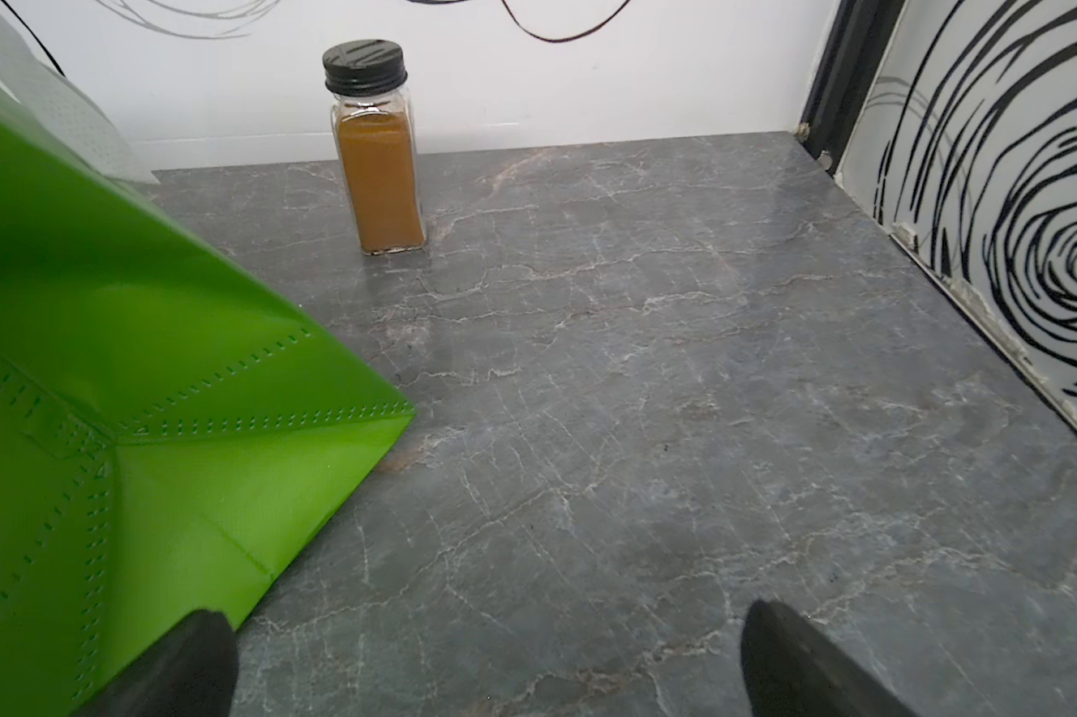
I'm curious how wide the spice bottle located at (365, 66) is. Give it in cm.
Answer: 4.1 cm
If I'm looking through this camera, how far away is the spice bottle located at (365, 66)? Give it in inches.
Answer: 10.7 in
